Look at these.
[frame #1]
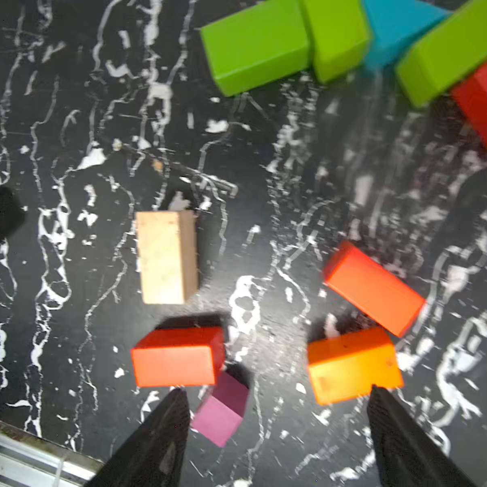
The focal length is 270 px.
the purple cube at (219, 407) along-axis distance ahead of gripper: 6.3 cm
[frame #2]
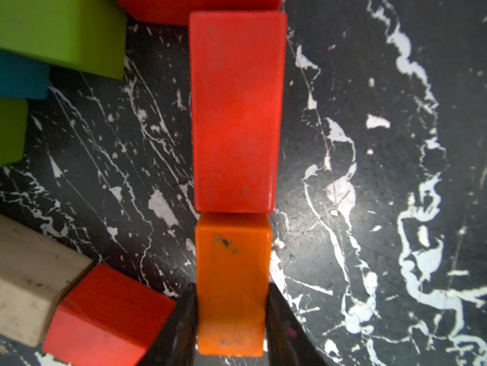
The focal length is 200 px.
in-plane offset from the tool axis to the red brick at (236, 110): 0.1 cm right and 7.7 cm up
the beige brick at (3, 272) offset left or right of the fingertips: 10.2 cm left
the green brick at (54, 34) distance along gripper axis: 1.1 cm
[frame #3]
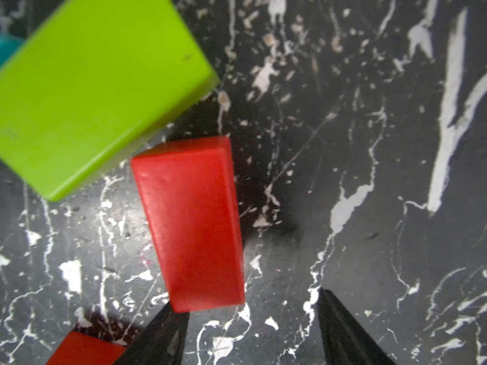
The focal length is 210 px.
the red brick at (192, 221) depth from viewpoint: 6.5 cm
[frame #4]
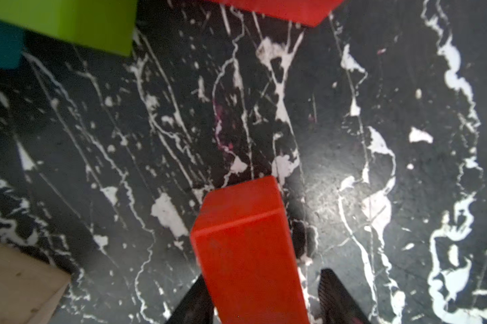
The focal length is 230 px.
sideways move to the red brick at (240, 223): 0.9 cm left
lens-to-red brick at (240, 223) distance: 6.5 cm
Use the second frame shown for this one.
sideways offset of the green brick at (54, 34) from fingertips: 5.4 cm left
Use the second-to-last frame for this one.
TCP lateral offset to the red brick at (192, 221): 2.1 cm left
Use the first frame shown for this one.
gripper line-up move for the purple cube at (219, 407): 4.5 cm left and 9.4 cm down
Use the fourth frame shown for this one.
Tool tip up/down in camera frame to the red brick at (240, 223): Up
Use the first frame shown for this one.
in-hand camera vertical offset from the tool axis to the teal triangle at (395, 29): 12.1 cm up
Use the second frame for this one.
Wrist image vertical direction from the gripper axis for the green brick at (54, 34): Up
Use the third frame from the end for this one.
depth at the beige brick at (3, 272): 9.0 cm
